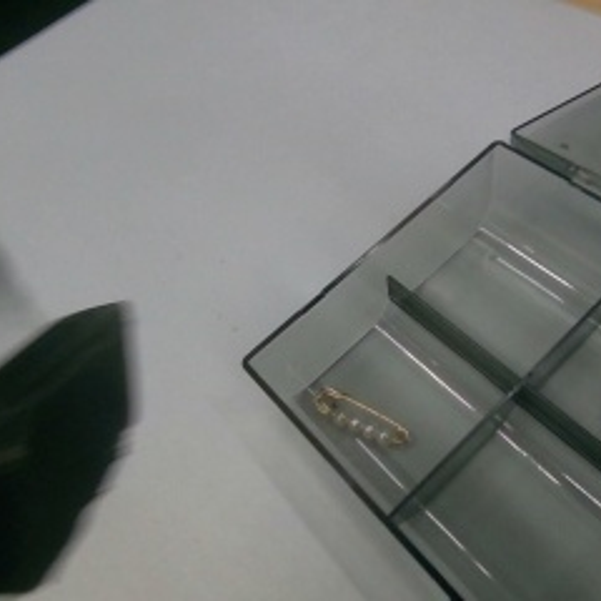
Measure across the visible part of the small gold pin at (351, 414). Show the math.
Actual span ≈ 3.8 cm
Edges: (314, 396), (406, 442)
Span in the image = √((406 − 314)² + (442 − 396)²) = 103 px
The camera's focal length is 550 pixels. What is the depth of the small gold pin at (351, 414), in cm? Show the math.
Distance from the camera = focal length × actual span / span in the image = 550 × 3.8 / 103 = 20.3 cm
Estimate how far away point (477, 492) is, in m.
0.180
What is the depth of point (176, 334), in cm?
23.8
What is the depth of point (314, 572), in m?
0.179
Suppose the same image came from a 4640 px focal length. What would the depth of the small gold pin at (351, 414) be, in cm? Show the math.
Distance from the camera = focal length × actual span / span in the image = 4640 × 3.8 / 103 = 171.2 cm
